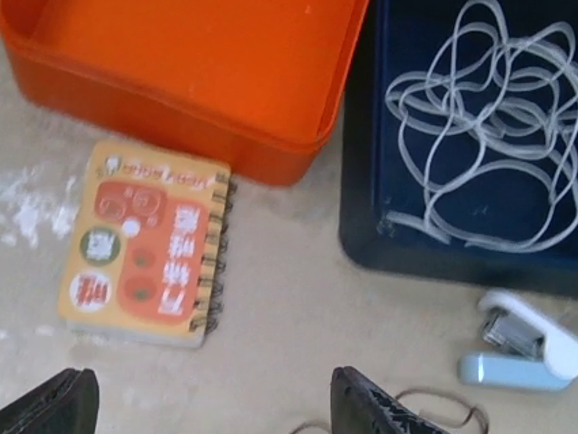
The side-to-side move that centers the gripper on the stapler is 17.0 cm to the right.
The empty orange tray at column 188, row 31 lies roughly 28.8 cm from the fingertips.
Relative to my fingers, the small orange notebook is on my left.
